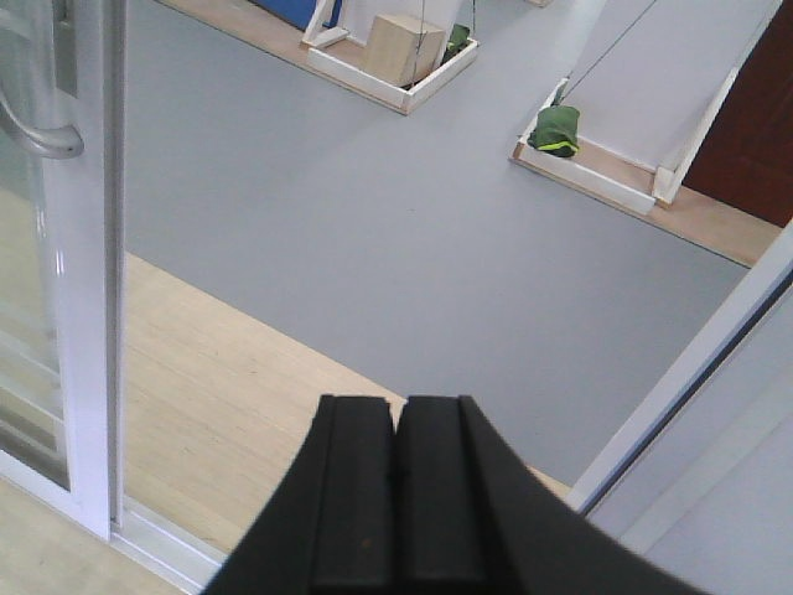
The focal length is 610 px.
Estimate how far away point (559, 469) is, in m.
1.48
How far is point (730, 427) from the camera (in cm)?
46.7
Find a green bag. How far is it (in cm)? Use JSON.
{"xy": [559, 128], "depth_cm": 271.2}
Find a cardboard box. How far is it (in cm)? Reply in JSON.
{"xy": [403, 48], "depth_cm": 275.1}
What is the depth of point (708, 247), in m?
2.61
